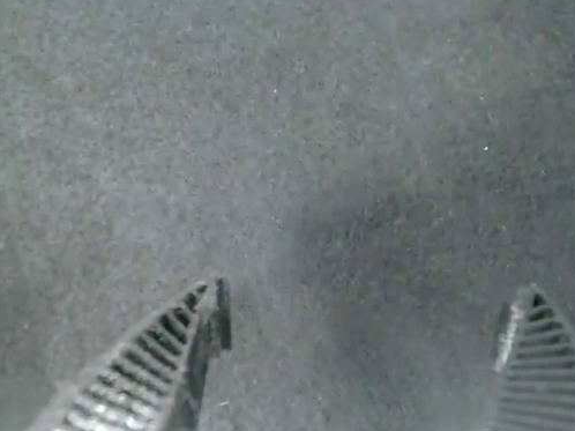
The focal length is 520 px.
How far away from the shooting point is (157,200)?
165mm

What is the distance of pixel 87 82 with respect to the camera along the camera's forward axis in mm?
175

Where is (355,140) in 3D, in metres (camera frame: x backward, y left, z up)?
(-0.160, -0.020, 0.023)

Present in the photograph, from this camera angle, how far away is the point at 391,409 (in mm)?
148

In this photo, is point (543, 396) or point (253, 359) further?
point (253, 359)

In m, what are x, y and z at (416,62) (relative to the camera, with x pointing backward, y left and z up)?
(-0.162, -0.039, 0.046)

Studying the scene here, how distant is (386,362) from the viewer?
0.15m

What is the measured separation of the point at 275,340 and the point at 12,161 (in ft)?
0.35

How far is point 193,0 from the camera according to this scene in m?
0.17

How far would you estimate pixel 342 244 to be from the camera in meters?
0.16

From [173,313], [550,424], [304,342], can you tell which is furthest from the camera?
[304,342]

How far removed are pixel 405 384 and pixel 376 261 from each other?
0.04 metres

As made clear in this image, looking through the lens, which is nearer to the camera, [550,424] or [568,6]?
[550,424]

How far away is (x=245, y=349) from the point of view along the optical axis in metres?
0.15

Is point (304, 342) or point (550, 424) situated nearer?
point (550, 424)

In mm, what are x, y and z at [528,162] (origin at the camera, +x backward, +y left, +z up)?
(-154, -69, 15)

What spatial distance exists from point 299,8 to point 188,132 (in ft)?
0.17

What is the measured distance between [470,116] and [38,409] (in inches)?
6.24

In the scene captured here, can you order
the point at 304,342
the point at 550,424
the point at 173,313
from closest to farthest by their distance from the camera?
the point at 550,424
the point at 173,313
the point at 304,342

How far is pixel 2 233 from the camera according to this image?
17.0 centimetres

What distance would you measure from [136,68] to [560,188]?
0.14 m

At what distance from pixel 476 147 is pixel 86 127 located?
12.3 centimetres

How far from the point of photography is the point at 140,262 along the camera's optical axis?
163 mm
